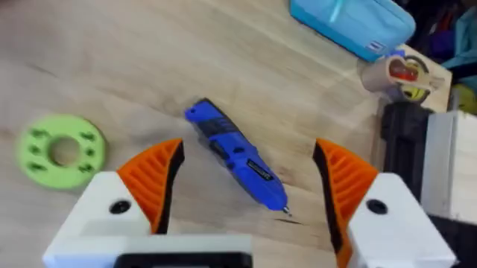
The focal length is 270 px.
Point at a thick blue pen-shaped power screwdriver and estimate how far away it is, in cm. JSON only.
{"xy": [229, 144], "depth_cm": 38.3}
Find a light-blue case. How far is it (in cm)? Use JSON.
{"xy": [368, 25], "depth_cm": 45.9}
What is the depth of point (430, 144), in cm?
49.7
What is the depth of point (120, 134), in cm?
37.2
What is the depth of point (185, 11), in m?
0.408
